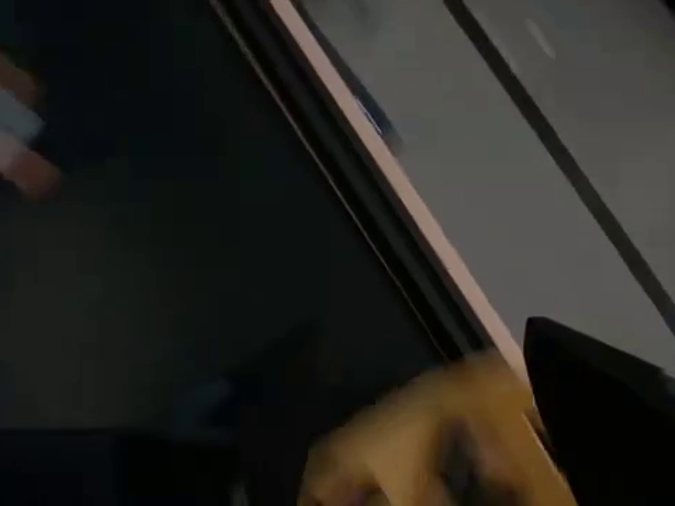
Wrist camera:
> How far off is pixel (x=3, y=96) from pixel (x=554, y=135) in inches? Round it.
56 inches
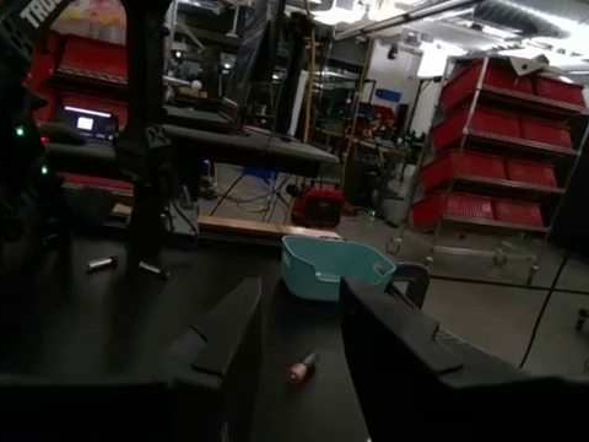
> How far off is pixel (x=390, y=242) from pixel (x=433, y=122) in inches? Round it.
43 inches
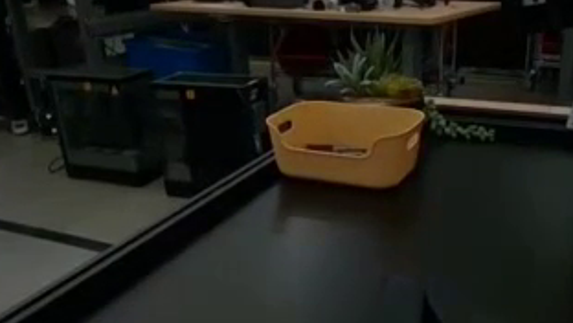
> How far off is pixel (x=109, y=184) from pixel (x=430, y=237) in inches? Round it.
102 inches
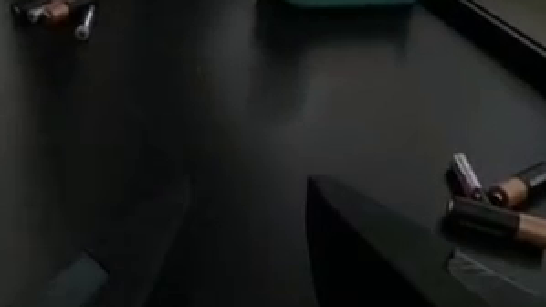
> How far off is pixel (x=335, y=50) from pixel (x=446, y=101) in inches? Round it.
4 inches
